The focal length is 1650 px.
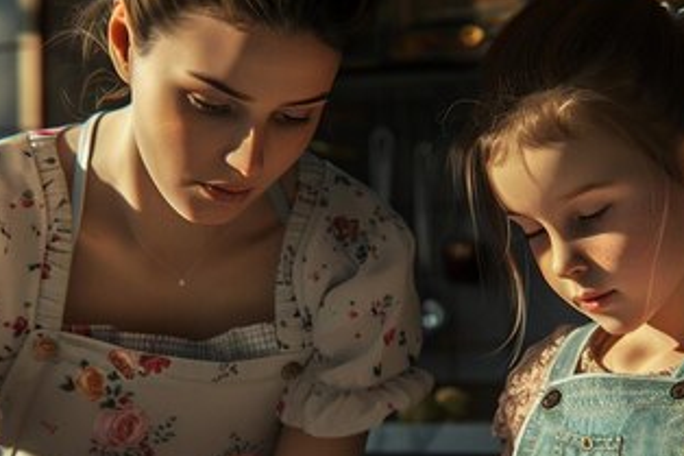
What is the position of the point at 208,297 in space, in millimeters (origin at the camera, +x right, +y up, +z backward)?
(-113, -59, -1393)

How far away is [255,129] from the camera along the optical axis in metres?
1.16

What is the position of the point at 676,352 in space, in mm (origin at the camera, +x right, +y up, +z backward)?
(261, -97, -1283)

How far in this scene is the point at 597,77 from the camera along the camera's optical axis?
48.5 inches

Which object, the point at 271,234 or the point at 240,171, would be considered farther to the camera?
the point at 271,234

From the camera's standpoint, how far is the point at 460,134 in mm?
1320

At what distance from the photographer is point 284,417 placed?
1.36 meters

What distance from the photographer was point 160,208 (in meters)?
1.38

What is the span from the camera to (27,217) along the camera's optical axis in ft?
4.35

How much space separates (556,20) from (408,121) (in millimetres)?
2002

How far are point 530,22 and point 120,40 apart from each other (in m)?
0.32

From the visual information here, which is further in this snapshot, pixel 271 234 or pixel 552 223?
pixel 271 234

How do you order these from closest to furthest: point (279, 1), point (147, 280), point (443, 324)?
point (279, 1), point (147, 280), point (443, 324)

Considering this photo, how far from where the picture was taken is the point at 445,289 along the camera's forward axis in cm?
320

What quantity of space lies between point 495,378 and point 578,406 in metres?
1.80

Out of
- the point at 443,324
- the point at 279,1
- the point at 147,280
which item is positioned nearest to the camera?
the point at 279,1

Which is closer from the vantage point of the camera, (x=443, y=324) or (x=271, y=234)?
(x=271, y=234)

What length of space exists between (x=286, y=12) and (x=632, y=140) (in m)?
0.27

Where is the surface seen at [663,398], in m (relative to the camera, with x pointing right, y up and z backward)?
(0.24, -0.13, -1.25)

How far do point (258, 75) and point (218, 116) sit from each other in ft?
0.14

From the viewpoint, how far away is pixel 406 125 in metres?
3.28

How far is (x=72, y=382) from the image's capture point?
53.2 inches

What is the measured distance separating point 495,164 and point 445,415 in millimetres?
1516
